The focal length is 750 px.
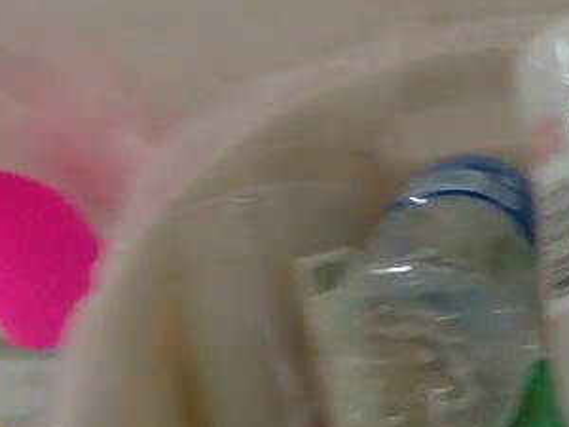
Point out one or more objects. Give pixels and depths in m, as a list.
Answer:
- bin [179,350]: 0.288 m
- blue label [478,181]: 0.254 m

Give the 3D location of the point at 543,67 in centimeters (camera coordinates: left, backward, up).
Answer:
(-8.2, -22.8, 4.6)

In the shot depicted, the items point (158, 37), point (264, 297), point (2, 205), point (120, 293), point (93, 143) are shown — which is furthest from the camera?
point (93, 143)

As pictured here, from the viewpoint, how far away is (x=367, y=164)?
31.8cm

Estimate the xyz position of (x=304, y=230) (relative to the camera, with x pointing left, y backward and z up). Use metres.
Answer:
(-0.009, -0.310, -0.007)

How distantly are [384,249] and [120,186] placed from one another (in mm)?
296

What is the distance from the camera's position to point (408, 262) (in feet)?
0.753

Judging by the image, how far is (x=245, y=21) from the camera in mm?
382

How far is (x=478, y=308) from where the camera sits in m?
0.215

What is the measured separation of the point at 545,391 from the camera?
20.9 cm

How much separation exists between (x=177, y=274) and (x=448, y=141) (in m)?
0.124

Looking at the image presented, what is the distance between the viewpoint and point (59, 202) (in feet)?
1.507

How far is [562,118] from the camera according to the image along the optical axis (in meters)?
0.217

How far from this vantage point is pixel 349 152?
0.314m

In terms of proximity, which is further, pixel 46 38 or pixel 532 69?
pixel 46 38

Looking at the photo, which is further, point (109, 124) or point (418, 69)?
point (109, 124)

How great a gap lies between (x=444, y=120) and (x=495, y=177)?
5.6 cm

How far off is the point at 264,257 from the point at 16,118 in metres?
0.236
